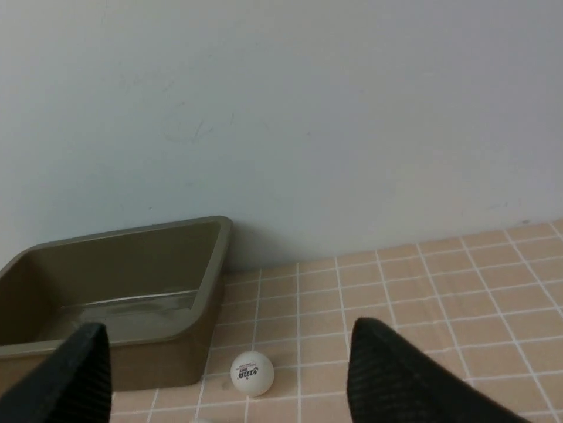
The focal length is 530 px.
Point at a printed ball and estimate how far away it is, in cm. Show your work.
Position in the image: (251, 373)
Opposite edges: (251, 351), (251, 396)
Span in the image = 396 - 351 = 45 px
Physical span ~ 4.0 cm
Depth = focal length * physical span / span in the image = 530 * 4.0 / 45 = 47.1 cm
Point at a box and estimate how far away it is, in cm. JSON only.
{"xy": [140, 264], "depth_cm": 69.1}
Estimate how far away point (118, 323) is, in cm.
66.9
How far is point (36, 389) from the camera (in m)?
0.087
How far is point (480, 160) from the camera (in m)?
0.595
